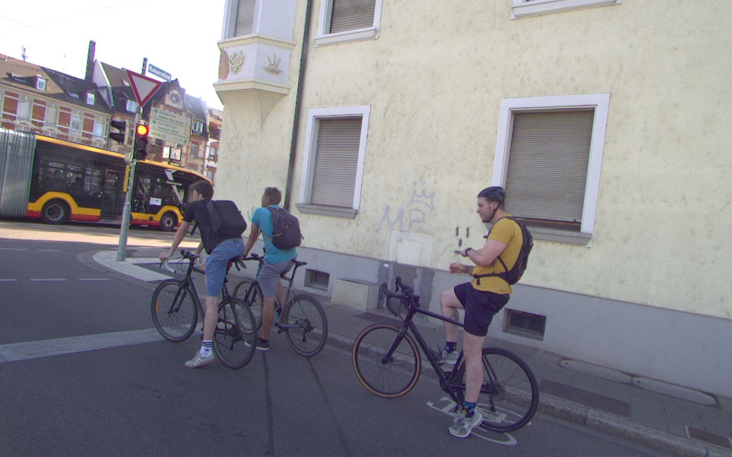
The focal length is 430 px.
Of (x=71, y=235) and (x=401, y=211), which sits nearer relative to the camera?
(x=401, y=211)

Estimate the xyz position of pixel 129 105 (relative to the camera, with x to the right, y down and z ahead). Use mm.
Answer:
(-33386, -16767, 62858)

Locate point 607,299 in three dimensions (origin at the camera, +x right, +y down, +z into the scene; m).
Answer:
(3.30, 0.94, 5.78)

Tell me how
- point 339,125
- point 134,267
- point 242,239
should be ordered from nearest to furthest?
1. point 242,239
2. point 339,125
3. point 134,267

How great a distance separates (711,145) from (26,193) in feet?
65.7

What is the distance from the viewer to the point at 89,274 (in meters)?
8.56

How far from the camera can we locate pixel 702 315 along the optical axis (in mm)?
5196

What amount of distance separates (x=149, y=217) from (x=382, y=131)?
55.3ft

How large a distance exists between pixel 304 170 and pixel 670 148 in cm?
629

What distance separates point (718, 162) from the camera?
206 inches

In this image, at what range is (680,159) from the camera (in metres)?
5.45

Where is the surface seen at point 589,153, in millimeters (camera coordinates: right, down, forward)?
(3252, -1059, 6178)

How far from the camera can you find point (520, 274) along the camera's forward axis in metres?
3.43

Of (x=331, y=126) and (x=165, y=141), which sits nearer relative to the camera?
(x=331, y=126)

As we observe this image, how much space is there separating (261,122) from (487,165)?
208 inches

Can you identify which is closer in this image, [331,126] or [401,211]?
[401,211]

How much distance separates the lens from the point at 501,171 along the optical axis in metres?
6.70

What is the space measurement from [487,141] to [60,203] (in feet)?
57.2

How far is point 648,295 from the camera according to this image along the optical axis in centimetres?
553

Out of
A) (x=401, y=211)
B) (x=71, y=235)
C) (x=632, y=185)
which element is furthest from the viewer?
(x=71, y=235)

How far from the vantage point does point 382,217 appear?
310 inches

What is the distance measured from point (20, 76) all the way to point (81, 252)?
5205cm

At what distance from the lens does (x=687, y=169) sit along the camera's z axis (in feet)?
17.7
